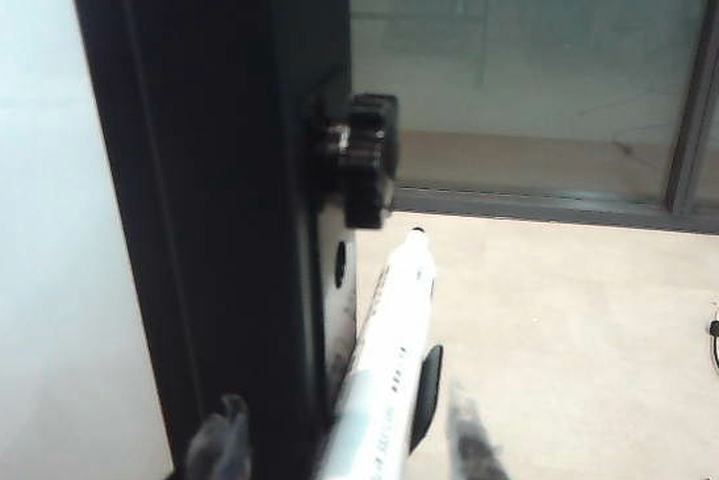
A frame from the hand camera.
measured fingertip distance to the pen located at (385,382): 1.8 cm
